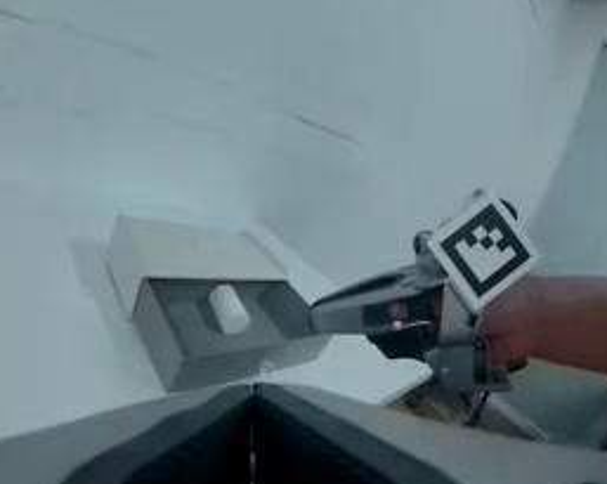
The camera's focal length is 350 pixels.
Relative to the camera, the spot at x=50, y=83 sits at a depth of 489 millimetres.
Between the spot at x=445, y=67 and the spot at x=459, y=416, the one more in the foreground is the spot at x=445, y=67.
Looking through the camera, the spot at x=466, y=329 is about 261 millimetres away.
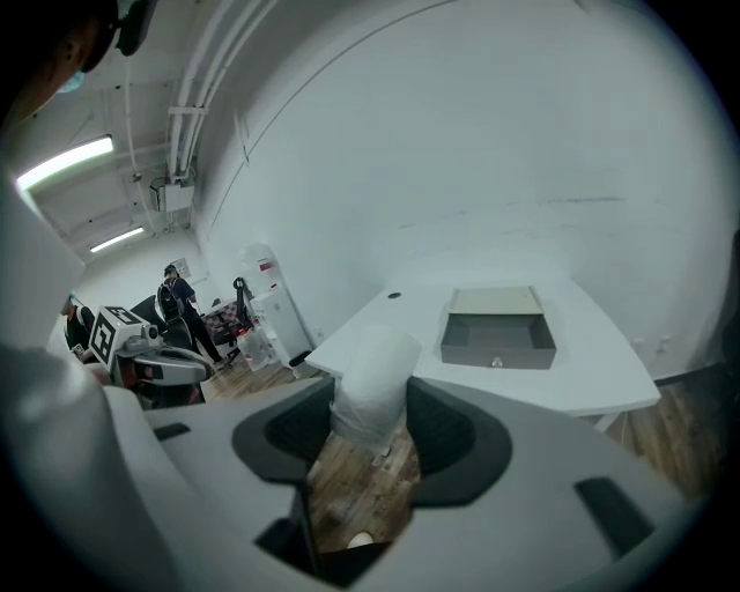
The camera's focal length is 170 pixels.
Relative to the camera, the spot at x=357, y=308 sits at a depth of 1157 millimetres.
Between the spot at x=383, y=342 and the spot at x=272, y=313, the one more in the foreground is the spot at x=383, y=342.
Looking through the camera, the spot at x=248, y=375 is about 1752 millimetres away.
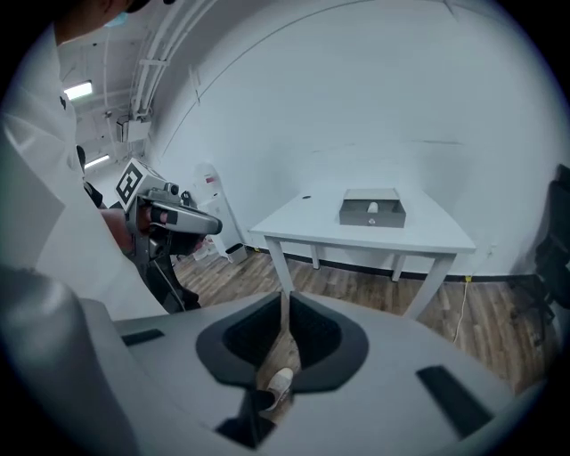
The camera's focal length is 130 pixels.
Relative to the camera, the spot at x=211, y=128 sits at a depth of 1213 millimetres.
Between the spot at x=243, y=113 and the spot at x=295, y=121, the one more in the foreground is the spot at x=295, y=121.
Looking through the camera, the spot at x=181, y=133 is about 1533 millimetres away.
